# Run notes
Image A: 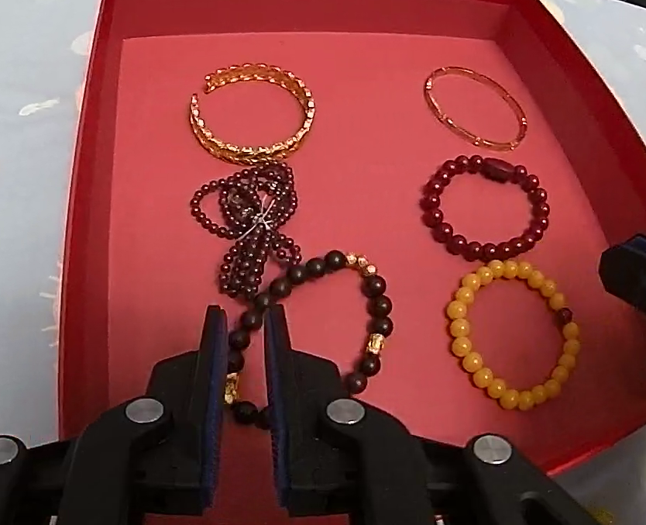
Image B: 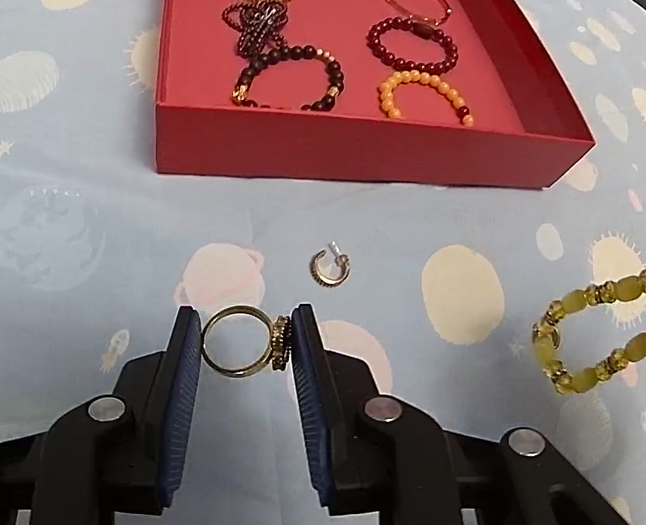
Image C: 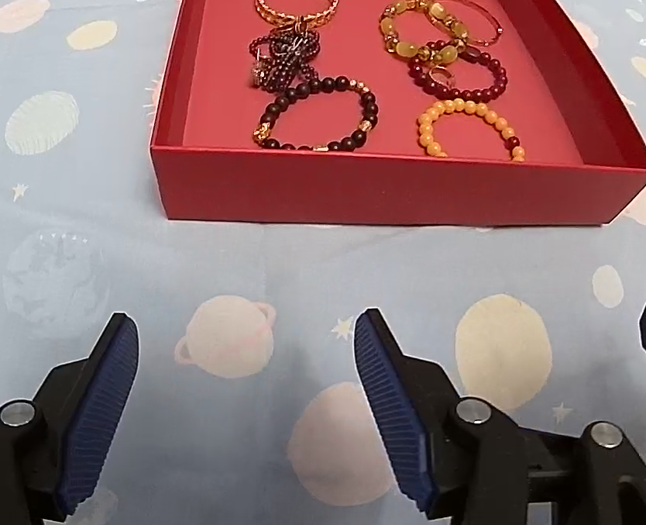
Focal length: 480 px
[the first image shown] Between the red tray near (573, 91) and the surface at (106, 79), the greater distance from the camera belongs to the red tray near (573, 91).
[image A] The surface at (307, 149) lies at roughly 20.7 cm from the camera.
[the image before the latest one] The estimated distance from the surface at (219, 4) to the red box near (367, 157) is 15.2 cm.
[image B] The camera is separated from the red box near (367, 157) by 22.3 cm.
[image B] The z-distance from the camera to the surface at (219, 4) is 27.1 cm.
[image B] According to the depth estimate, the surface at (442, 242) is 24.7 cm from the camera.
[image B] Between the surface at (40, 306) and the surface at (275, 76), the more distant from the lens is the surface at (275, 76).
